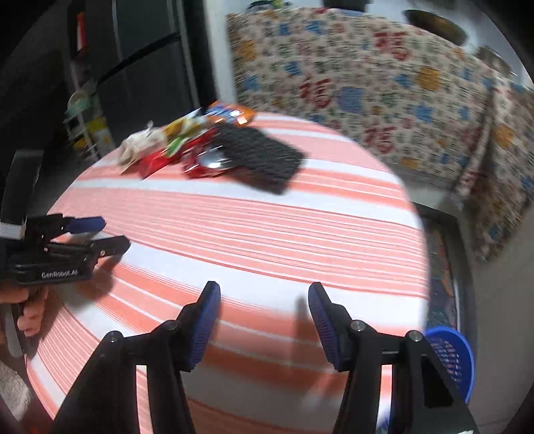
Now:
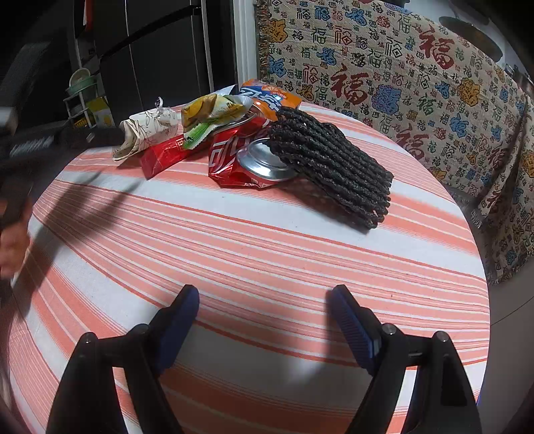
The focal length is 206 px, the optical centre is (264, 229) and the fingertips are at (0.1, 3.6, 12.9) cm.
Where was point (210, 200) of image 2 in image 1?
[182, 186]
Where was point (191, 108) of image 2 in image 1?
[168, 129]
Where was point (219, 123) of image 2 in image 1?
[187, 137]
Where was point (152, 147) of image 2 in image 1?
[145, 157]
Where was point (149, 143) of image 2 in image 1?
[143, 154]
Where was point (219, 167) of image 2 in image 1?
[189, 166]
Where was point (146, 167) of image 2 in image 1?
[141, 171]
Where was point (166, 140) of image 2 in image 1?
[155, 151]
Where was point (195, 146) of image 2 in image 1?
[174, 154]
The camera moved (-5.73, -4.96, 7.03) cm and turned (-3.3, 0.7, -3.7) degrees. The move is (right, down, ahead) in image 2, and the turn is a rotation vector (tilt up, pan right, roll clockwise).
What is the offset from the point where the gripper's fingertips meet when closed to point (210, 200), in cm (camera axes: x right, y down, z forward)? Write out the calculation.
Same point in image 1: (182, 186)
Lens distortion: too large to triangulate
Depth ≈ 16.3 cm
Right of the camera ≈ -4.5 cm
Down from the camera ≈ -2.4 cm
From the fingertips = (right, down, depth) − fingertips = (-4.5, -2.4, 16.3) − (0.1, 3.6, 12.9) = (-4.6, -6.0, 3.4) cm
Between the fingers? no
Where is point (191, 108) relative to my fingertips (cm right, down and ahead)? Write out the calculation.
Same point in image 1: (168, 129)
Lens distortion: too large to triangulate
Depth ≈ 17.4 cm
Right of the camera ≈ -7.5 cm
Down from the camera ≈ -12.4 cm
From the fingertips = (right, down, depth) − fingertips = (-7.5, -12.4, 17.4) − (0.1, 3.6, 12.9) = (-7.6, -16.0, 4.5) cm
Between the fingers? no
